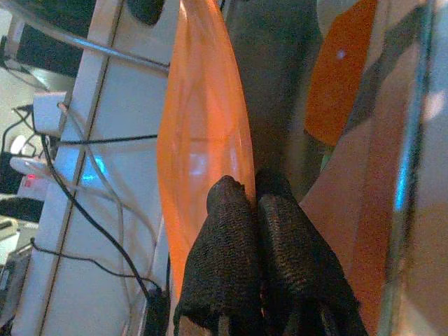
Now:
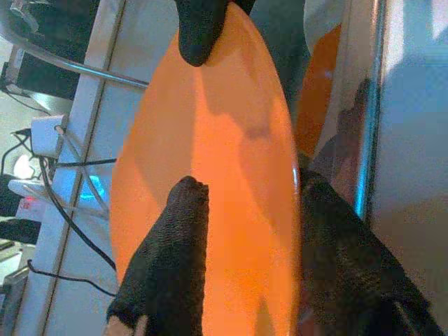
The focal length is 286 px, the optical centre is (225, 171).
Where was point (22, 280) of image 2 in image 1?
[26, 257]
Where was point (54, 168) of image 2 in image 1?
[57, 146]
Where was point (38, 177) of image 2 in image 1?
[39, 155]
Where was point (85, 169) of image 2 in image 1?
[89, 147]
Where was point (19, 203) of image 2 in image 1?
[20, 181]
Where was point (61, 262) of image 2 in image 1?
[64, 241]
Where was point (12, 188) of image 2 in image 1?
[14, 166]
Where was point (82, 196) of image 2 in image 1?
[85, 175]
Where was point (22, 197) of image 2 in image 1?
[24, 175]
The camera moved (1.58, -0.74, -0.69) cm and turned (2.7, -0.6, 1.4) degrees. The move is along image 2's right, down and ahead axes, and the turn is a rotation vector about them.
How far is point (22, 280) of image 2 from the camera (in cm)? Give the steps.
Same point in image 1: (26, 257)
Lens distortion: small
With the camera's turn undone = (26, 257) rotated by (-2.7, 0.6, -1.4) degrees = (30, 276)
Shift in x = 30 - 22 = 8 px, too small to triangulate
Depth ≈ 46.7 cm
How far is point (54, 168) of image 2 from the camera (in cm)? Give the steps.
Same point in image 1: (57, 146)
Lens distortion: small
With the camera's turn undone = (57, 146) rotated by (-2.7, 0.6, -1.4) degrees = (61, 164)
Shift in x = 61 - 54 = 7 px, too small to triangulate
Depth ≈ 51.2 cm
